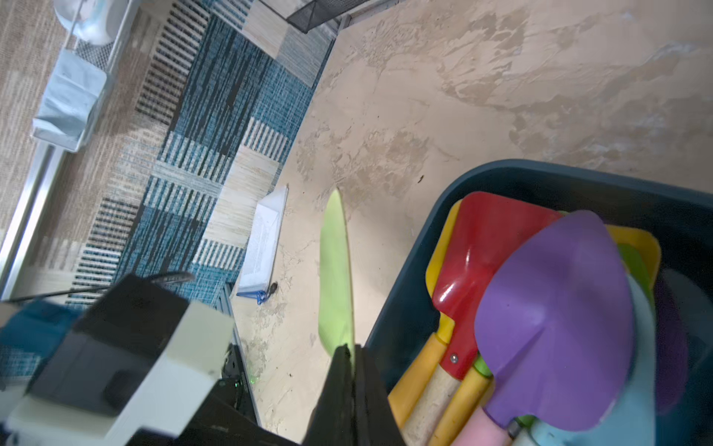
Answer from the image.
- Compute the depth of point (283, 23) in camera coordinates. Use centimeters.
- Roughly 61.3 cm.
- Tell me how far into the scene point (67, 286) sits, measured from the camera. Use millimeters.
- Roughly 559 mm.
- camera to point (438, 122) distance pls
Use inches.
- Roughly 12.3 in.
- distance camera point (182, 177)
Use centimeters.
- Roughly 60.7 cm.
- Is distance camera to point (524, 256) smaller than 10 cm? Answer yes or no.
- No.
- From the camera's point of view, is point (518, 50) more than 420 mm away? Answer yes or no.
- No.
